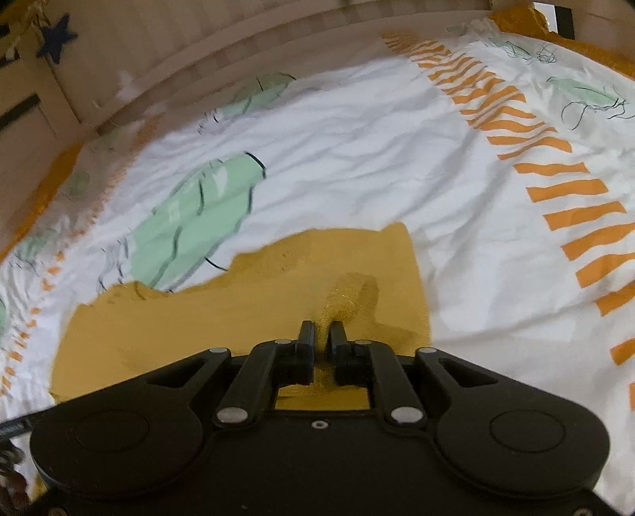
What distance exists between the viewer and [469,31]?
0.524m

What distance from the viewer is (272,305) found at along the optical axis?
0.181m

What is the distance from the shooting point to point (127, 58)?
77.4cm

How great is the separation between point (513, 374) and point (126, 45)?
4.495 feet

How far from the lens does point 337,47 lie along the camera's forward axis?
2.332 ft

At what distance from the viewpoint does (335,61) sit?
63.6 cm

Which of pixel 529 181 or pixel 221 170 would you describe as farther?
pixel 221 170

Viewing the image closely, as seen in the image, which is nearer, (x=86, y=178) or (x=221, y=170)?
(x=221, y=170)

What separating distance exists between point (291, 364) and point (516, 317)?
130mm

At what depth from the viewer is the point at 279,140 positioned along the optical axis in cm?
39.5

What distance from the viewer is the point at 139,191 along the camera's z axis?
20.74 inches

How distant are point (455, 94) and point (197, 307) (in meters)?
0.421

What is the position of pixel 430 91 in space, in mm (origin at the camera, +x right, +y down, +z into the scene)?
(168, -257, 379)

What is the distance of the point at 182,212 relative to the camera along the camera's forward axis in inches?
14.47

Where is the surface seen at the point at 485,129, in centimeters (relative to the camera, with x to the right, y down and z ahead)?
(17.7, -13.9, 26.2)

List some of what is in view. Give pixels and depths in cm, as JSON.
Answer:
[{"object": "sheet", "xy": [397, 159], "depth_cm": 28.2}, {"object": "yellow knit", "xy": [349, 294], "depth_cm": 15.5}]

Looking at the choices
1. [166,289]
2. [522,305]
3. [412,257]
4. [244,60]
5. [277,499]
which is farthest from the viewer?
[244,60]

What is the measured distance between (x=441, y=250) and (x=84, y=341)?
0.376 meters
